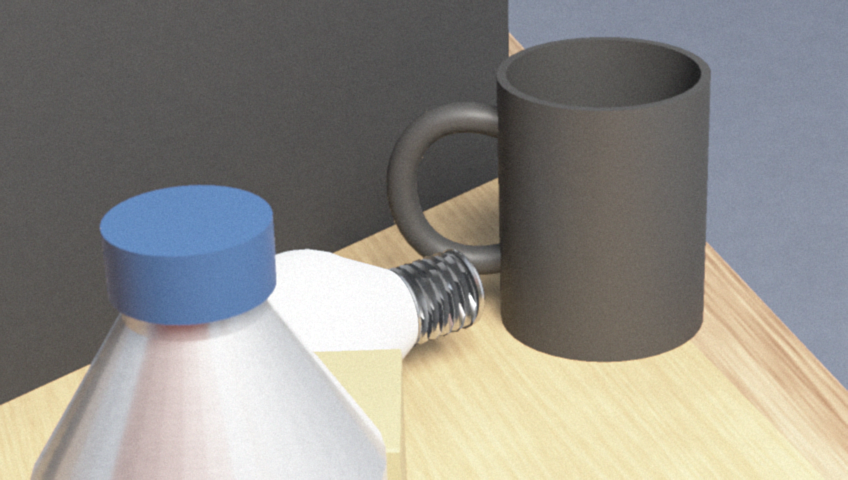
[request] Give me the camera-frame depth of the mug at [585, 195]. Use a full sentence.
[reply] The distance from the camera to the mug at [585, 195] is 60.6 centimeters.
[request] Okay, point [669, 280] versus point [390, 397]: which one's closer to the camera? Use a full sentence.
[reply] Checking point [669, 280] against point [390, 397], the one with less depth is point [390, 397].
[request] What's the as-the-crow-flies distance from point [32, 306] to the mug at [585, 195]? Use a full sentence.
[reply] Point [32, 306] and the mug at [585, 195] are 17.6 centimeters apart.
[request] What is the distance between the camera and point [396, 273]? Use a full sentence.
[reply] The distance from the camera to point [396, 273] comes out to 60.3 centimeters.
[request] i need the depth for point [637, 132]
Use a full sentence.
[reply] Relative to the camera, point [637, 132] sits at a depth of 59.7 centimeters.
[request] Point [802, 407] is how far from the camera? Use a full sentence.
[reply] The photo places point [802, 407] at a depth of 60.1 centimeters.
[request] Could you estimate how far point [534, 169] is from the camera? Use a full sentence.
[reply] The distance between the lens and point [534, 169] is 61.1 centimeters.
